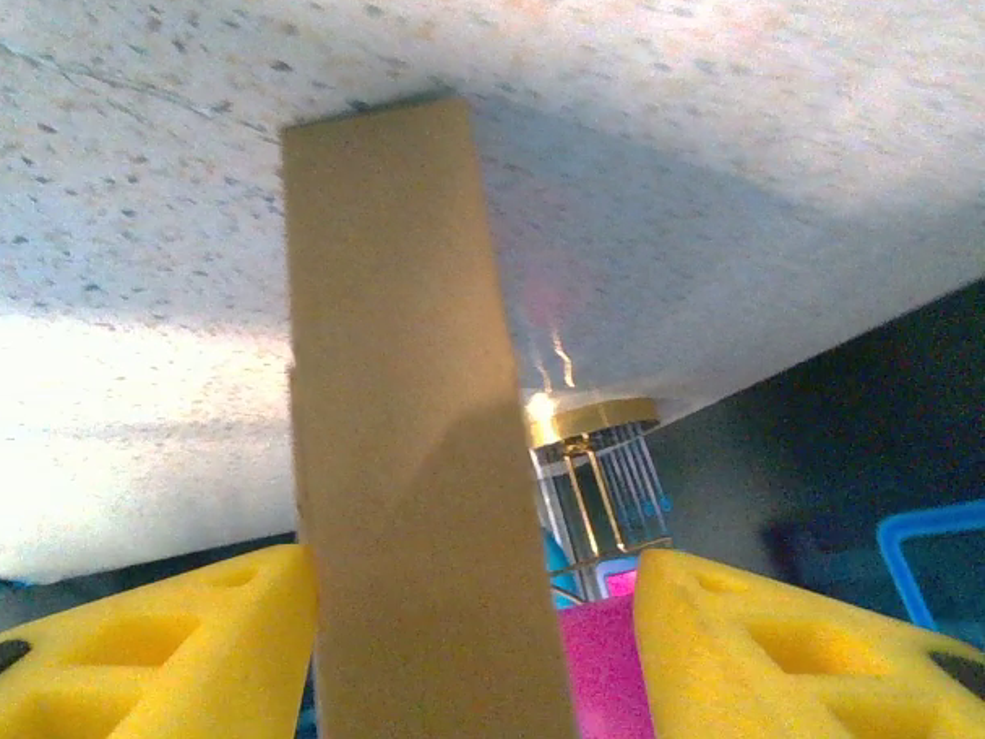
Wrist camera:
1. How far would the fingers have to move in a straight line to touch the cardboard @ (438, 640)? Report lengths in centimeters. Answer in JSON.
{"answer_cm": 1.9}
